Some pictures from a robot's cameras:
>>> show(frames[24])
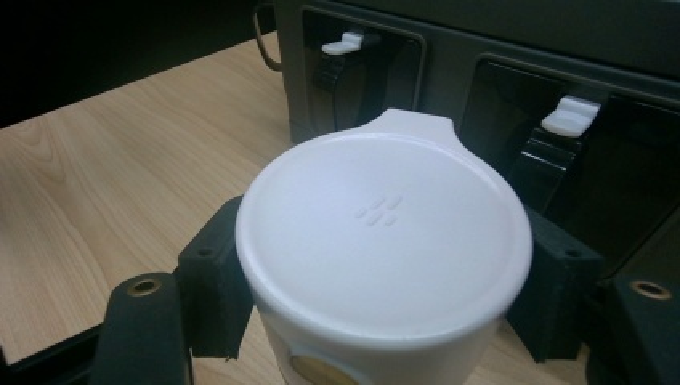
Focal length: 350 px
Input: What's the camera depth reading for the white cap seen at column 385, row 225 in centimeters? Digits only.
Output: 7.4
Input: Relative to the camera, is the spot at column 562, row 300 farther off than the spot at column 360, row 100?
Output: No
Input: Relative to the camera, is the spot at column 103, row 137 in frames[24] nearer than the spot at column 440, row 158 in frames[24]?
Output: No
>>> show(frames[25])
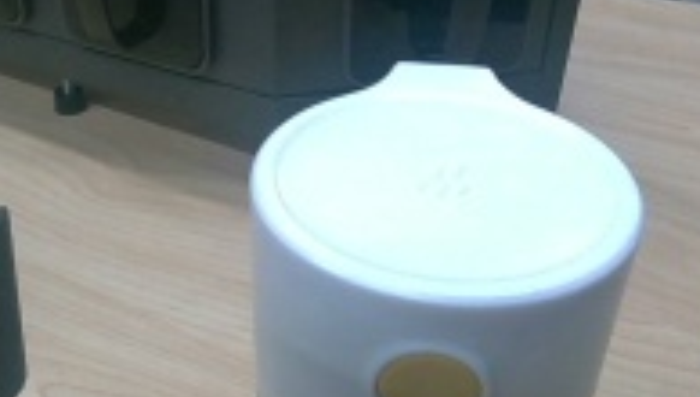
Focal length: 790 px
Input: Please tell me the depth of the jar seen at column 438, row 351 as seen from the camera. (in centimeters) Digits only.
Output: 10.4
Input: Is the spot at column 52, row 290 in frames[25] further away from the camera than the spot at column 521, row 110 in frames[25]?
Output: Yes
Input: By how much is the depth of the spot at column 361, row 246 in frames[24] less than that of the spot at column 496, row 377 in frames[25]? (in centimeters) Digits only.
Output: 3.6
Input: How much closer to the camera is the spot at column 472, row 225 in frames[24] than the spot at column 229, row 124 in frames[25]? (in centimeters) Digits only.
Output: 27.1
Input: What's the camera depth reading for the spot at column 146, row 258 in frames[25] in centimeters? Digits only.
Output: 30.3
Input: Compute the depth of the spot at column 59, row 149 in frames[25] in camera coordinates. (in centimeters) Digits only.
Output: 36.5
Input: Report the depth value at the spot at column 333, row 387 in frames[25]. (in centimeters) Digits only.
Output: 11.2
